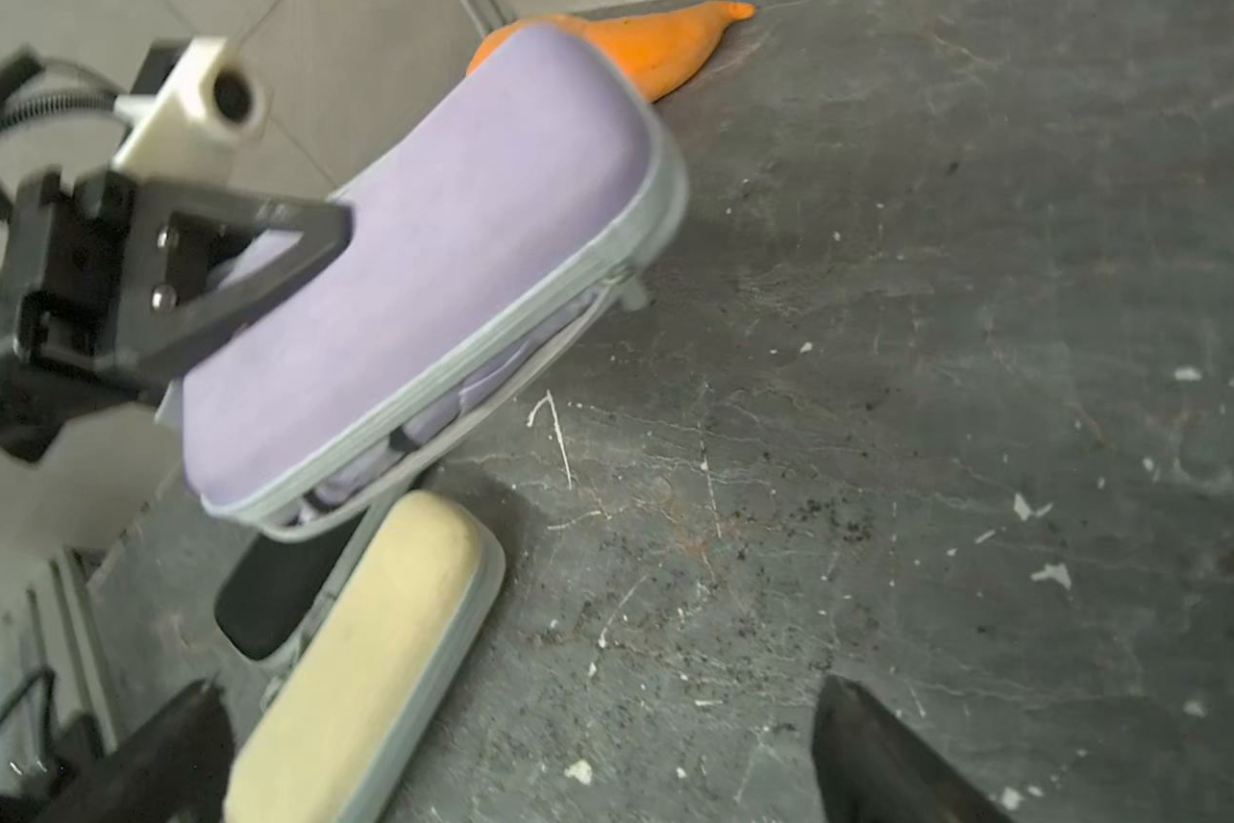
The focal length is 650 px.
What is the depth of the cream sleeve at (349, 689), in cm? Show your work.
True size ≈ 7.4 cm
Opposite edges: (299, 662), (425, 731)
Apparent size = sqrt((425 - 299)^2 + (731 - 662)^2) = 144 px
Distance from the camera = focal length * true size / apparent size = 650 * 7.4 / 144 = 33.4 cm
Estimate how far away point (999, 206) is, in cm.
31.9
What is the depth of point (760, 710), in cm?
25.9
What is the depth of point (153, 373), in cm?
21.4
